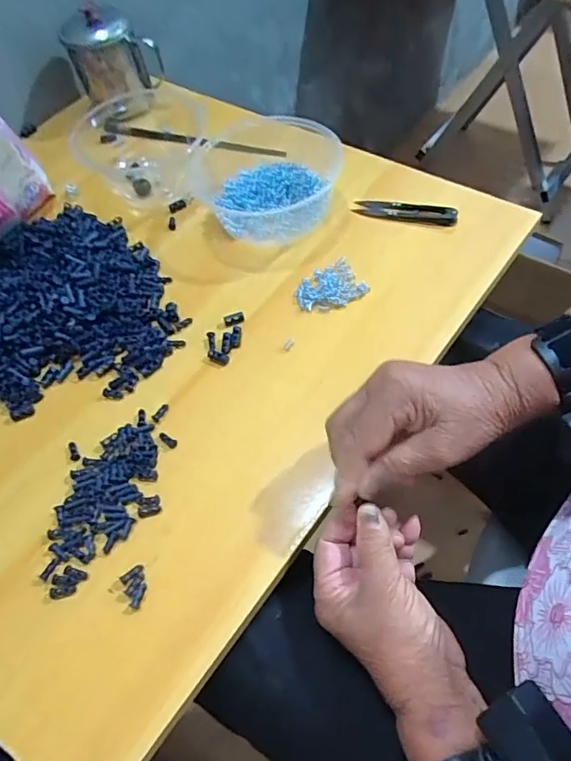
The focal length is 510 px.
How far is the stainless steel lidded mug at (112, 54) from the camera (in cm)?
58.7
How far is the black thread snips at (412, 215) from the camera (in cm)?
51.0
